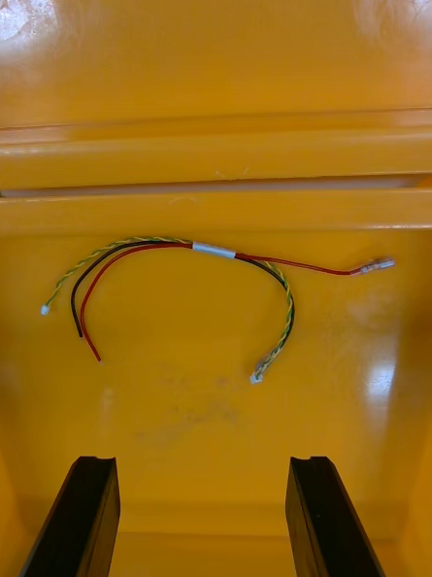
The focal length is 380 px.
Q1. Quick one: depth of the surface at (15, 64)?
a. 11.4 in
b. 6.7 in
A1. b.

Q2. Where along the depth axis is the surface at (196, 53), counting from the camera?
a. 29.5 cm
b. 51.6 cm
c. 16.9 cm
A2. c.

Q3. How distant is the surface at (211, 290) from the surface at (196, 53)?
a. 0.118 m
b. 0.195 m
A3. a.

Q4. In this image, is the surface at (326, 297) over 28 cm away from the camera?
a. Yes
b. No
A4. b.

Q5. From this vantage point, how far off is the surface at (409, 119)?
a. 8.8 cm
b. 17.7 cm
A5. b.

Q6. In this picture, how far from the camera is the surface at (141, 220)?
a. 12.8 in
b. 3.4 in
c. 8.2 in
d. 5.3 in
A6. d.

